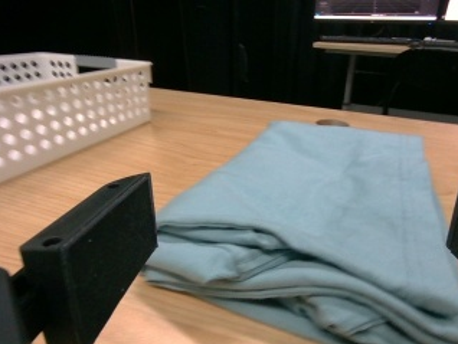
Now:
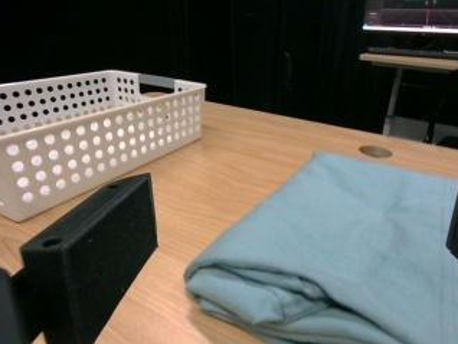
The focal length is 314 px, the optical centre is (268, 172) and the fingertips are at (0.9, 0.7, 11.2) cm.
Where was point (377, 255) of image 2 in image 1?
[338, 208]
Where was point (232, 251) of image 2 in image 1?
[179, 213]
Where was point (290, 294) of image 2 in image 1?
[245, 249]
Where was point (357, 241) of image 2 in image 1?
[317, 198]
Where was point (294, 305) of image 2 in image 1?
[250, 260]
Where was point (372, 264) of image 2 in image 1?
[333, 217]
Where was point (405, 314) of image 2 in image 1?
[369, 256]
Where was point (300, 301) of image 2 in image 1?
[256, 255]
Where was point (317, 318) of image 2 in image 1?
[276, 271]
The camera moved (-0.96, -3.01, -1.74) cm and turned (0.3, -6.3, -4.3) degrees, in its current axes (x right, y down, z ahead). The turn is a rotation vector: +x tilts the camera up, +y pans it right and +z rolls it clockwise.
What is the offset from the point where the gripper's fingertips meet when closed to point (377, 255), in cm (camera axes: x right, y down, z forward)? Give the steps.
Same point in image 1: (338, 208)
Lens distortion: small
Without the rotation = (338, 208) rotated by (-0.3, 6.3, 4.3) degrees = (372, 217)
Disparity in y = 217 − 255 = -38 px
Pixels from centre = 217 − 172 = 45 px
Depth = (focal length × move down − pixels from centre × move ahead) / disparity = (314 × (-3.01) − 45 × (-1.74)) / (-38) = (-945.14 − (-78.3)) / (-38) = -866.84 / (-38) = 22.8 cm
Right of the camera = (x − centre x) × depth / focal length = (377 − 268) × 22.8 / 314 = 7.9 cm
Down from the camera = (y − centre y) × depth / focal length = (255 − 172) × 22.8 / 314 = 6.0 cm
Offset = (right, down, depth) − fingertips = (7.9, 6.0, 22.8) − (0.9, 0.7, 11.2) = (7.0, 5.3, 11.6) cm
If I closed now, would that point be between the fingertips? no
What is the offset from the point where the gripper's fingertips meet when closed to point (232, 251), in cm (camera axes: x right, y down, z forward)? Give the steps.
Same point in image 1: (179, 213)
Lens distortion: small
Without the rotation = (179, 213) rotated by (-0.3, 6.3, 4.3) degrees = (212, 208)
Disparity in y = 208 − 251 = -43 px
Pixels from centre = 208 − 172 = 36 px
Depth = (focal length × move down − pixels from centre × move ahead) / disparity = (314 × (-3.01) − 36 × (-1.74)) / (-43) = (-945.14 − (-62.64)) / (-43) = -882.5 / (-43) = 20.5 cm
Right of the camera = (x − centre x) × depth / focal length = (232 − 268) × 20.5 / 314 = -2.4 cm
Down from the camera = (y − centre y) × depth / focal length = (251 − 172) × 20.5 / 314 = 5.2 cm
Offset = (right, down, depth) − fingertips = (-2.4, 5.2, 20.5) − (0.9, 0.7, 11.2) = (-3.3, 4.5, 9.3) cm
If I closed now, would that point be between the fingertips? no
